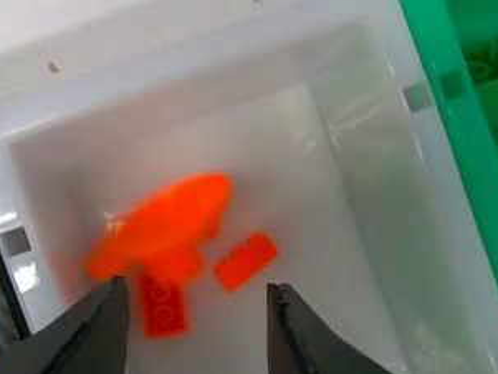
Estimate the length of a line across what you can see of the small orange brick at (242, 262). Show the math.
Physical span ≈ 2.4 cm
Opposite edges: (219, 282), (270, 240)
Span in pixels = √((270 − 219)² + (282 − 240)²) = 66 px
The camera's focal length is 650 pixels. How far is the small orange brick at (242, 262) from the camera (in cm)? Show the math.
Depth = focal length × physical span ÷ span in pixels = 650 × 2.4 ÷ 66 = 23.6 cm
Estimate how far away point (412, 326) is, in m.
0.228
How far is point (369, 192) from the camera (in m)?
0.220
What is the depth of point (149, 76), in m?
0.169
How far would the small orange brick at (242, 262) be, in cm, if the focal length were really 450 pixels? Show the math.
Depth = focal length × physical span ÷ span in pixels = 450 × 2.4 ÷ 66 = 16.4 cm
